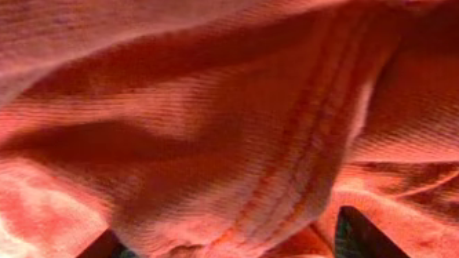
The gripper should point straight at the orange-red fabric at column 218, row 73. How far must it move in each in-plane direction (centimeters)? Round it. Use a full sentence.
Getting the TCP in line with the orange-red fabric at column 218, row 73 takes 0 centimeters left and 4 centimeters up.

